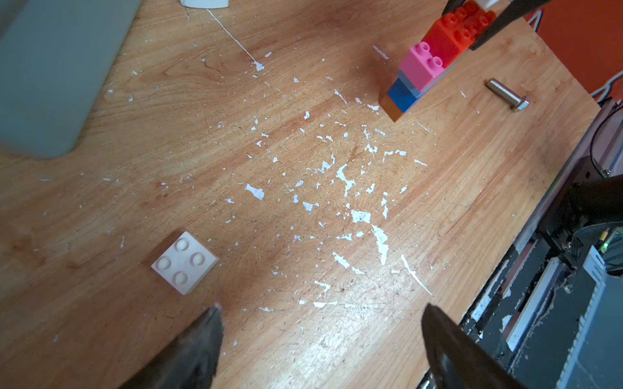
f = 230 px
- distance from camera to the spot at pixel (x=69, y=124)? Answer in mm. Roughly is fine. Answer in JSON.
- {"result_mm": 178}
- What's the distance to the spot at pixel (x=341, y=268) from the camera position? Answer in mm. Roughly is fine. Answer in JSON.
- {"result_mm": 223}
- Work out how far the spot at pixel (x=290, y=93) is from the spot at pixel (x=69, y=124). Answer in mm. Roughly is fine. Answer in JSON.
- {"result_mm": 190}
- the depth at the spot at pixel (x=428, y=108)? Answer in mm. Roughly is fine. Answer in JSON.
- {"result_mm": 308}
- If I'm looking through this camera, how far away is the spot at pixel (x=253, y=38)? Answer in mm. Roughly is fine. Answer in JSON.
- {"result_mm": 270}
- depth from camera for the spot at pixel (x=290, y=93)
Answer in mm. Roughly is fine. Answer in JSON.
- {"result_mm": 261}
